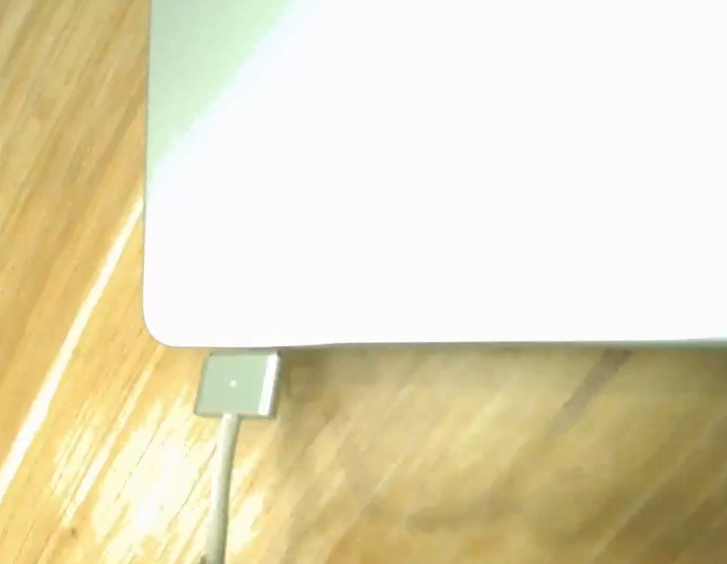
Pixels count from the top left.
- Could you estimate how far the closed silver MacBook at 558,75 is from the camera in inches? A rough figure will do. Digits only.
= 4
- I'd like the distance from the camera to the point at 465,169. (in inches) A rough figure will do. Digits only.
= 4
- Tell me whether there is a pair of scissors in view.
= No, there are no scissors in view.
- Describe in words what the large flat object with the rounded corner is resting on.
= It is resting on a wooden surface.
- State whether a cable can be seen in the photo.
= Yes, a pale cable with a flat grey connector can be seen.
